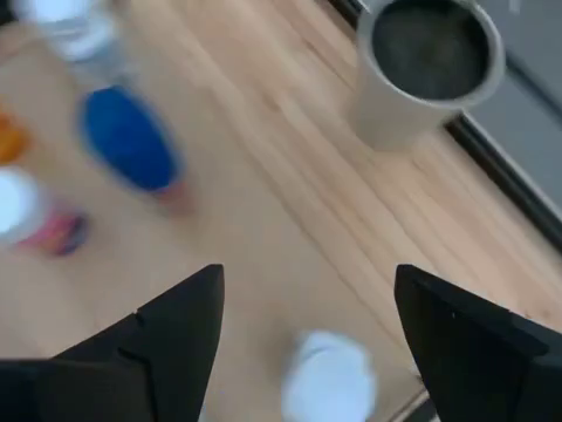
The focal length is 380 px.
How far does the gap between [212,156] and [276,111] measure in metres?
0.205

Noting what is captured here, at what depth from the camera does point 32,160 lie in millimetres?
288

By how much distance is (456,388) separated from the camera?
0.078 m

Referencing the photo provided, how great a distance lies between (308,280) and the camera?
0.277m

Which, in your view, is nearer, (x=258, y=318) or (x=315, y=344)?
(x=315, y=344)

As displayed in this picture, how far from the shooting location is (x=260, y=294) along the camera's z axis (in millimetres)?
272

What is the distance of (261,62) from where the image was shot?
0.497 metres

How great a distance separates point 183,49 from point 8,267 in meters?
0.333

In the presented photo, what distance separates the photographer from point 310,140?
1.548 feet

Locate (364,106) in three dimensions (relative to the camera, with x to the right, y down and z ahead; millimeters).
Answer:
(90, -112, 410)

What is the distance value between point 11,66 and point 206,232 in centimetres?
21.6

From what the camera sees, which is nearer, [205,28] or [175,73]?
[175,73]

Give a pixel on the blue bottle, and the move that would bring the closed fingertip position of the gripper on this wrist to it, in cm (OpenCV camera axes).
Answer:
(130,138), offset (-9.0, -5.8, 9.3)

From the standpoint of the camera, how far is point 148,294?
26.7 centimetres

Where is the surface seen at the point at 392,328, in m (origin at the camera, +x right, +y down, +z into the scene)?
(0.123, 0.129, 0.417)

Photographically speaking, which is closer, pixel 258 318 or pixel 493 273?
pixel 258 318

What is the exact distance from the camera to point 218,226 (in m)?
0.283

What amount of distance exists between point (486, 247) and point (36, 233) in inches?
17.72
